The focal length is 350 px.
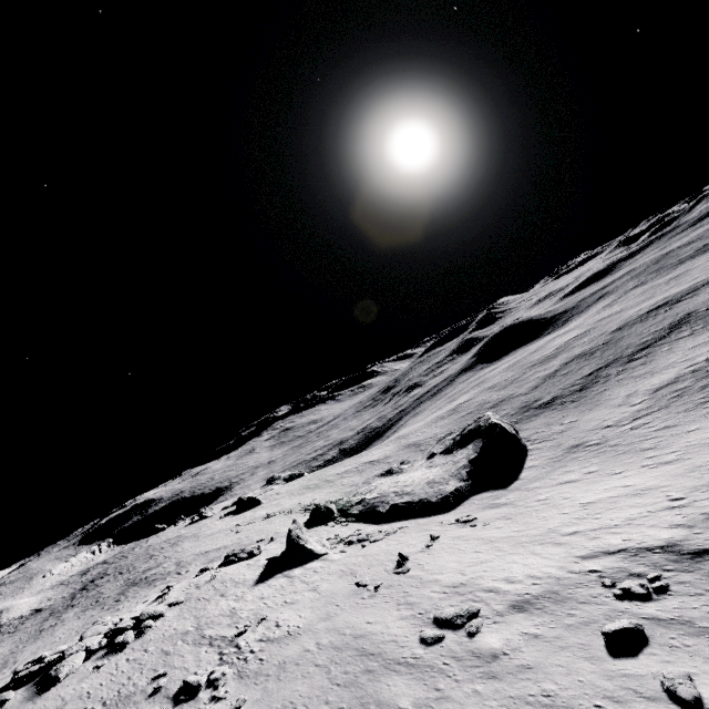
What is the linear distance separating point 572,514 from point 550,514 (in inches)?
60.9

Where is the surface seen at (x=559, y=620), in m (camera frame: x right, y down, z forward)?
(8.03, 10.42, 13.86)

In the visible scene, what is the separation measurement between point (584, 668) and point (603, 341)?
7372 centimetres

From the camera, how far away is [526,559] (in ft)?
62.5

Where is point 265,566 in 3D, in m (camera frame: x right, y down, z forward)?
(-6.93, 16.48, 27.53)

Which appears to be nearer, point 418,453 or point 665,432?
point 665,432

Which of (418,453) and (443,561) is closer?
(443,561)

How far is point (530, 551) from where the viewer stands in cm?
1992

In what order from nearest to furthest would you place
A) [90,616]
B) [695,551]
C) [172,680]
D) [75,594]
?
1. [695,551]
2. [172,680]
3. [90,616]
4. [75,594]

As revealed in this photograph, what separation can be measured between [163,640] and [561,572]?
21703 millimetres

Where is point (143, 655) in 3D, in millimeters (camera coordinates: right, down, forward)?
(-11227, 16001, 18859)

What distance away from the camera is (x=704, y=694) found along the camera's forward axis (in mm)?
9656

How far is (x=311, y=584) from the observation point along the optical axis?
22750 millimetres

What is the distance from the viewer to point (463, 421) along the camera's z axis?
74.1 m

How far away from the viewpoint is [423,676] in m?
13.0

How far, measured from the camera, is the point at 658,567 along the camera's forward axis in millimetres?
15242

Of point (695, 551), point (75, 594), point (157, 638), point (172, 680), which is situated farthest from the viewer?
point (75, 594)

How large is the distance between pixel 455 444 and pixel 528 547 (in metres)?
30.8

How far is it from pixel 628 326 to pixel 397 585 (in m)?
73.8

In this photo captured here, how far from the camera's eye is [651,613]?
12984 millimetres

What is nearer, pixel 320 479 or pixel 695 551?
pixel 695 551

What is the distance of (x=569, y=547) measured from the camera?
19016mm

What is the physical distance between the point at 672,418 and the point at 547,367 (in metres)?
47.9
